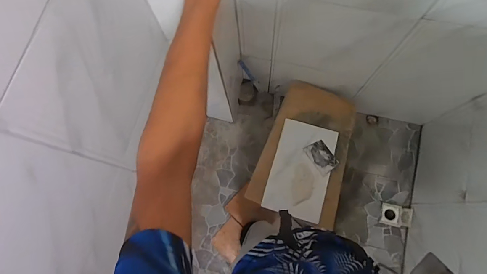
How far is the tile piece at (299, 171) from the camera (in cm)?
120.7
